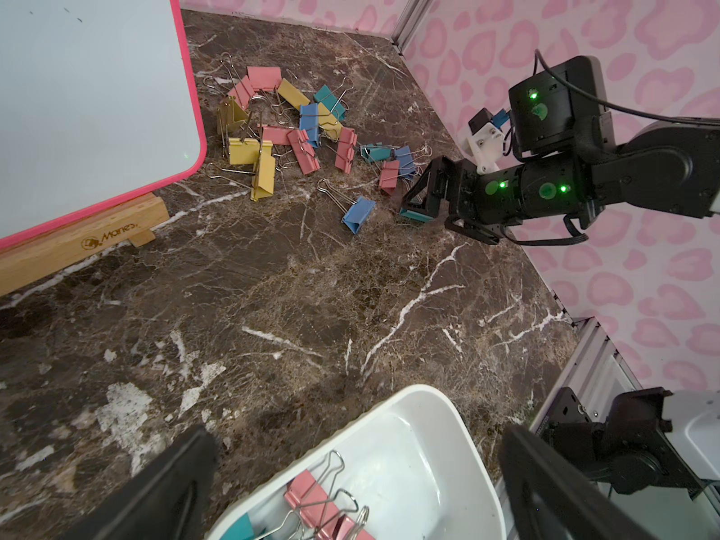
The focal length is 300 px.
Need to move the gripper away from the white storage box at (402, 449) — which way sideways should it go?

left

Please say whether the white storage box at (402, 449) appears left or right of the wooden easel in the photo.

right

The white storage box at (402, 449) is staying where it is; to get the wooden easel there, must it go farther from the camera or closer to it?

farther

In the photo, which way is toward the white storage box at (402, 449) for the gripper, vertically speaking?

down

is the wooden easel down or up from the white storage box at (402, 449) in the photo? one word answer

up

